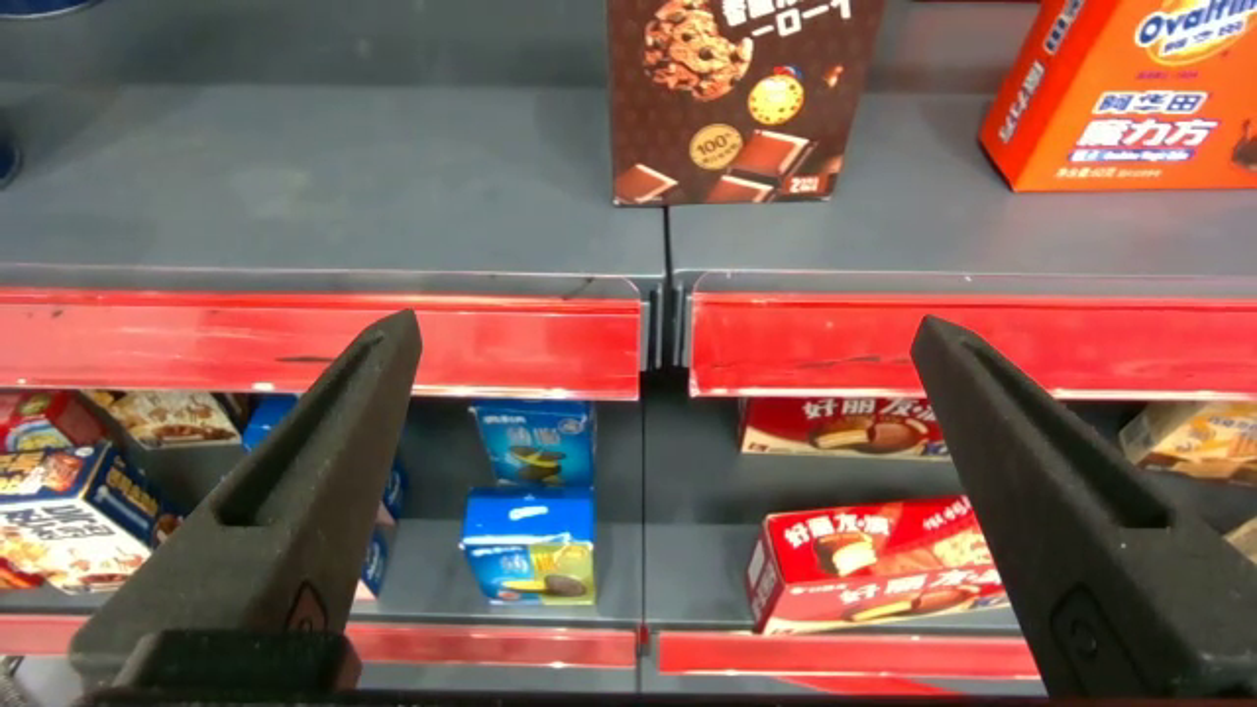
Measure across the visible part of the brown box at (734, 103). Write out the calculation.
Actual size ≈ 8.6 cm
Edge pixels: (613, 103), (857, 103)
Size in pixels = 857 - 613 = 244 px
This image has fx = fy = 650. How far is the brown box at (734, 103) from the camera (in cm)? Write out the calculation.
Depth = focal length × actual size / size in pixels = 650 × 8.6 / 244 = 22.9 cm
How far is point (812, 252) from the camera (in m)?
0.244
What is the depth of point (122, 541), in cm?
50.3
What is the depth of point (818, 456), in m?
0.642
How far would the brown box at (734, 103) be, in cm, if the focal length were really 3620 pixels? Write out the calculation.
Depth = focal length × actual size / size in pixels = 3620 × 8.6 / 244 = 127.6 cm
